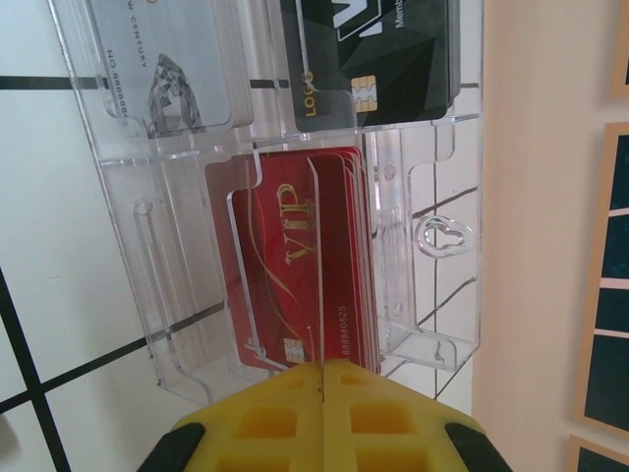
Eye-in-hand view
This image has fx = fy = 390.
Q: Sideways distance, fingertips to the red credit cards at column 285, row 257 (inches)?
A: left by 0.5
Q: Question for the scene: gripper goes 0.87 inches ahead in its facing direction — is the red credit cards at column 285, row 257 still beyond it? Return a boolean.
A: true
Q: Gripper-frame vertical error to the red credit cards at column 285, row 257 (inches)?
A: up by 0.2
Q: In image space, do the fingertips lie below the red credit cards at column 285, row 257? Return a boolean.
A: true
